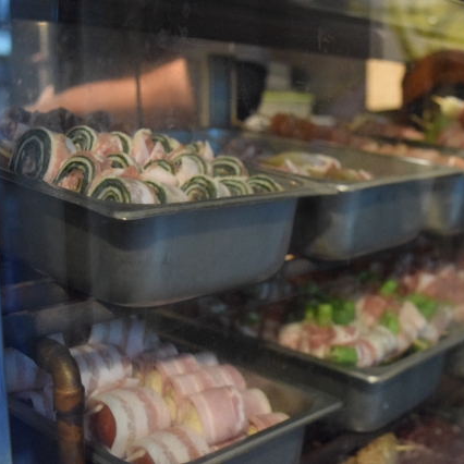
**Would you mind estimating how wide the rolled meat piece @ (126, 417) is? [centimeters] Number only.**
3.7

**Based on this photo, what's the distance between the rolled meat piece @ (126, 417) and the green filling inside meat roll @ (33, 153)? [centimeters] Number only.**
19.2

